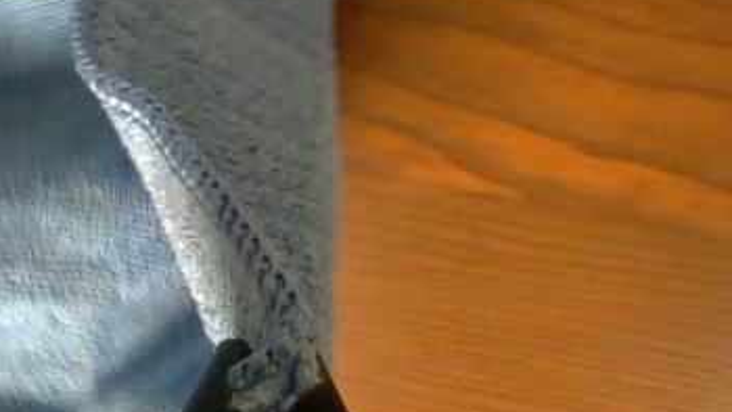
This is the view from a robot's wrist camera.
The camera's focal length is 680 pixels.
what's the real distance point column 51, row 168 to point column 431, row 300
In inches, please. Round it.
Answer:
Around 6 inches.
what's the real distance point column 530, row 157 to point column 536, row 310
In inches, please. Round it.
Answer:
Around 2 inches.
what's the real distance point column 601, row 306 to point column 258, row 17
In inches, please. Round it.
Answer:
Around 6 inches.
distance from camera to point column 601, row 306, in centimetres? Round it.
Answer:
About 26 centimetres from the camera.
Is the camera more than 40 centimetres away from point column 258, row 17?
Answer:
no
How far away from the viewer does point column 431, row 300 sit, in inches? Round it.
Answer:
Close to 10 inches.
